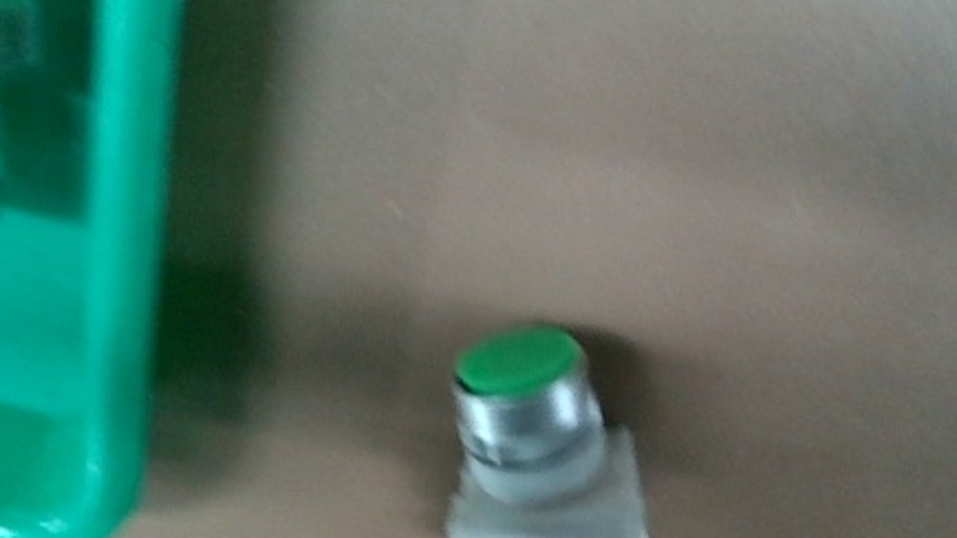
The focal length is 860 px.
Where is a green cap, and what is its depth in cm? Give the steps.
Location: (519, 360)
Endpoints: (460, 382), (575, 344)
Span in pixels = √((575 - 460)² + (382 - 344)²) = 121 px
Physical span ≈ 2.3 cm
Depth = focal length · physical span / span in pixels = 860 · 2.3 / 121 = 16.3 cm
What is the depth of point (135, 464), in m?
0.17
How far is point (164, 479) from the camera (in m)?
0.20
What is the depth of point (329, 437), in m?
0.19
